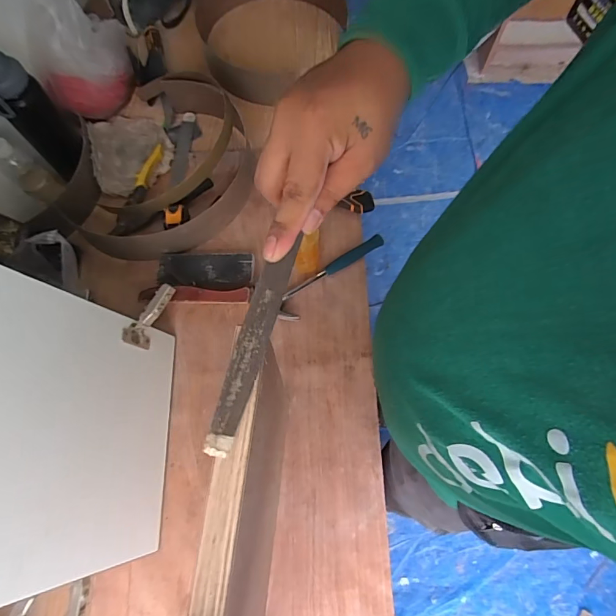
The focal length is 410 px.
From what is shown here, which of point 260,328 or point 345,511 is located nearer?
point 260,328

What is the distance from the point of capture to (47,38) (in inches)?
30.40

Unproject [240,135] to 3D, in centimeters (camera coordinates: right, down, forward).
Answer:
(-13.9, -36.0, 88.5)

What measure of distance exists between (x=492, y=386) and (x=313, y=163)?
0.579 feet

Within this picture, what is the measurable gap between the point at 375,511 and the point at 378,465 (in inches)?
2.78

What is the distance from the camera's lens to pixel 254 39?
3.190 feet

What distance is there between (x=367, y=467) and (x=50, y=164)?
0.808 metres

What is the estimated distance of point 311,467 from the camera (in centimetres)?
67.8

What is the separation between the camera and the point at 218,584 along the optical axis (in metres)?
0.221

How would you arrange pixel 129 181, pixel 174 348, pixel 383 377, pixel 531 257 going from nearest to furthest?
pixel 531 257 → pixel 383 377 → pixel 174 348 → pixel 129 181

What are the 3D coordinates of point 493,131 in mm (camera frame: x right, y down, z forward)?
(728, -691, 1612)

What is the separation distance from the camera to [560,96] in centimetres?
23.2

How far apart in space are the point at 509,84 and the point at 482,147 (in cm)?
30.6

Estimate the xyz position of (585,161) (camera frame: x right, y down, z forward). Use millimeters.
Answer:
(135, -71, 198)

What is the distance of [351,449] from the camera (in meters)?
0.682

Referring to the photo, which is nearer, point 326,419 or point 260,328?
point 260,328

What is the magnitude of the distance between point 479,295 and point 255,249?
1.945 ft

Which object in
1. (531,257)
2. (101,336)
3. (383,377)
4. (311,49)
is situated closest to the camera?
(531,257)

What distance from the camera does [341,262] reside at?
768mm

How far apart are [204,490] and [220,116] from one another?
0.761 m

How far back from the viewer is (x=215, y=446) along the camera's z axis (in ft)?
0.772

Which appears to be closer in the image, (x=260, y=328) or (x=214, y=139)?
(x=260, y=328)

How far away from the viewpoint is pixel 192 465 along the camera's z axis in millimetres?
686
